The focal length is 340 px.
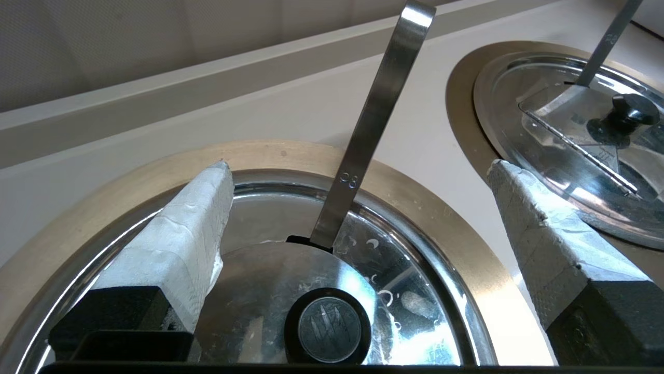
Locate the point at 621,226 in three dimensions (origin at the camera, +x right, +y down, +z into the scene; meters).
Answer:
(0.223, 0.026, 0.256)

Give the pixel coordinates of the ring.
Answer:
(446, 224)

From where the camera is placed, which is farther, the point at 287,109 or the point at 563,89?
the point at 563,89

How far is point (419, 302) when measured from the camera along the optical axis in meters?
0.201

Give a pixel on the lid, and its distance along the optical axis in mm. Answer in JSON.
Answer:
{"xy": [248, 296], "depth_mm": 191}

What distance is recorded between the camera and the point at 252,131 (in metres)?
0.266

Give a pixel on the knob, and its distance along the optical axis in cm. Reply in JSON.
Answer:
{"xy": [328, 326], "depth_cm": 16.7}

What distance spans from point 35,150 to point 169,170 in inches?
3.40

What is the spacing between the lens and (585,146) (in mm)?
316

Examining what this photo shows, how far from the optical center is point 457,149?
285 mm

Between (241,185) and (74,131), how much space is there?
4.67 inches

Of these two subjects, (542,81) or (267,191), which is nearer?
(267,191)

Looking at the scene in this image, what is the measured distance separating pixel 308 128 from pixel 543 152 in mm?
210

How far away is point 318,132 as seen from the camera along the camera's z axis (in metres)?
0.275

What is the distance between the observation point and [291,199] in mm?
230

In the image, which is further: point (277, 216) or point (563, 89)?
point (563, 89)

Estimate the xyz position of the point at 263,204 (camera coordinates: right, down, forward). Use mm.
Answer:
(-45, 8, 225)

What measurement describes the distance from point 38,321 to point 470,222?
0.261 m

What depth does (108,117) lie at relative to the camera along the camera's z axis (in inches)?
9.12

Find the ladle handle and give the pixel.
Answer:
[374,119]

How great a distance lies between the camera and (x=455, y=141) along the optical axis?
29.0 centimetres
